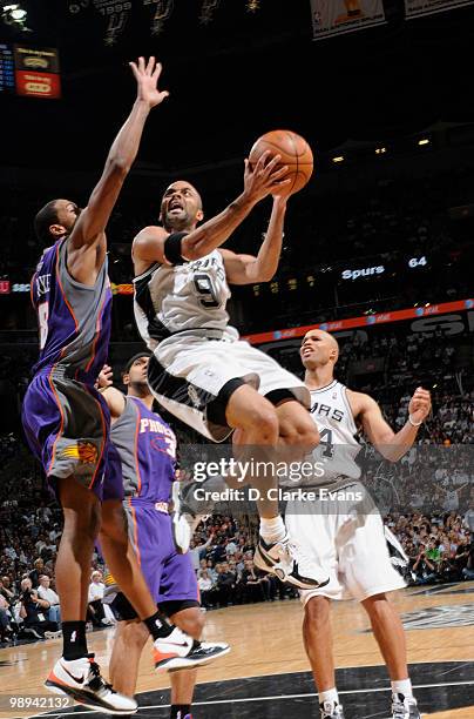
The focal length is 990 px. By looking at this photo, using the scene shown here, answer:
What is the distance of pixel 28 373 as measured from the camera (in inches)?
966

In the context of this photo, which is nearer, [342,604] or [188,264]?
[188,264]

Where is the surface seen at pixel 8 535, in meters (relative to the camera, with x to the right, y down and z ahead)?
(-4.32, 3.32, 18.78)

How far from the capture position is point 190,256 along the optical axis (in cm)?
449

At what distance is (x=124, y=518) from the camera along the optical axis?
15.1 feet

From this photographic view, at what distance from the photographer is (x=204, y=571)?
16234 millimetres

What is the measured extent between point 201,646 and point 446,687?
2808mm

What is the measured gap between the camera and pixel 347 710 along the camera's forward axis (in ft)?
20.2

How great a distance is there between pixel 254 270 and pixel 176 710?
98.9 inches

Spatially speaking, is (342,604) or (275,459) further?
(342,604)

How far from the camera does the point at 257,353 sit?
5055 millimetres

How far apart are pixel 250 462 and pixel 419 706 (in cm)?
243

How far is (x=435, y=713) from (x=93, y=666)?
255 cm

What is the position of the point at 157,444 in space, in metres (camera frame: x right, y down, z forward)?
(-0.47, 0.51, 5.95)

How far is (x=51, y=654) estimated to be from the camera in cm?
1171

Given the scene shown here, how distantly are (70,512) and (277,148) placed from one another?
6.48 feet

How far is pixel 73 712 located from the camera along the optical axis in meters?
7.40

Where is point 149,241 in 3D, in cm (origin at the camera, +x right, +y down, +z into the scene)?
(-42, -56, 473)

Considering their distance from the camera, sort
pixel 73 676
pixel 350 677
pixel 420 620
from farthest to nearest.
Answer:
pixel 420 620
pixel 350 677
pixel 73 676

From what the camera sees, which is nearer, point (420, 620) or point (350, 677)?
point (350, 677)

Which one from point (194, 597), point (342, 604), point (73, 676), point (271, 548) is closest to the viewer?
point (73, 676)

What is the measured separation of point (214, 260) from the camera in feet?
16.6

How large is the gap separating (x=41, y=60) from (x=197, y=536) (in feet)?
37.0
